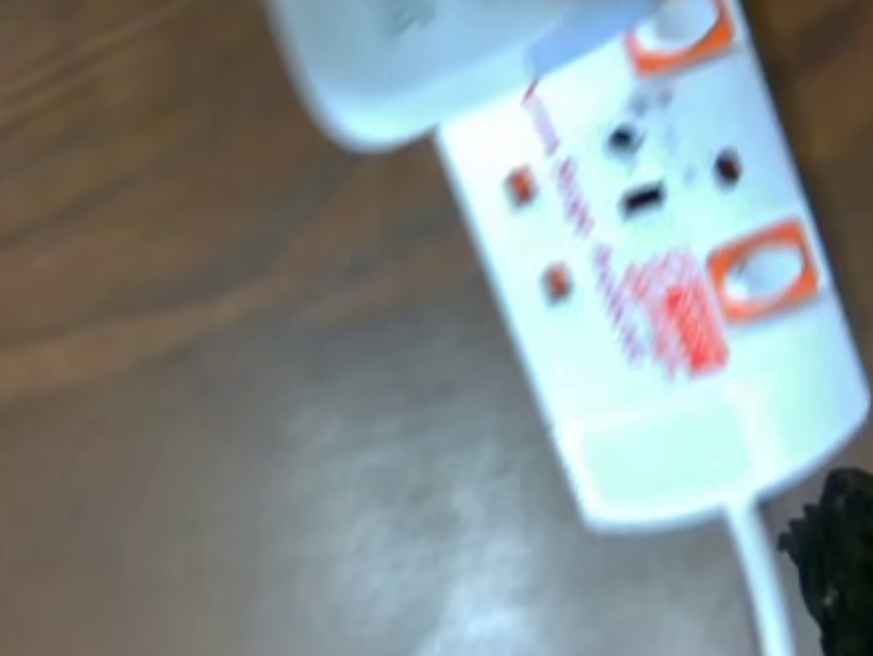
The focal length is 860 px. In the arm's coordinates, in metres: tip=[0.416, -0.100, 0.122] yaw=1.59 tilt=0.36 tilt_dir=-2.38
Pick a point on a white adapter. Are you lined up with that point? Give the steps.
White adapter: at (423, 17)
Going straight down, the gripper lands at: (471, 313)
Offset right in the picture ~ -0.004 m
Offset up in the picture ~ 0.066 m
Picture right, in the arm's axes = (cos(yaw), sin(yaw)) = (cos(1.59), sin(1.59)) = (-0.019, 1.000)
Picture up, in the arm's axes = (-sin(yaw), cos(yaw)) = (-1.000, -0.019)
Move = offset right * picture right + offset up * picture up = -0.004 * (-0.019, 1.000) + 0.066 * (-1.000, -0.019) = (-0.066, -0.005) m
New position = tip + move = (0.416, -0.100) + (-0.066, -0.005) = (0.350, -0.105) m
Length of the move = sqrt((-0.066)**2 + (-0.005)**2) = 0.066 m
Lined up (within 0.02 m)? 0.066 >= 0.02, so no
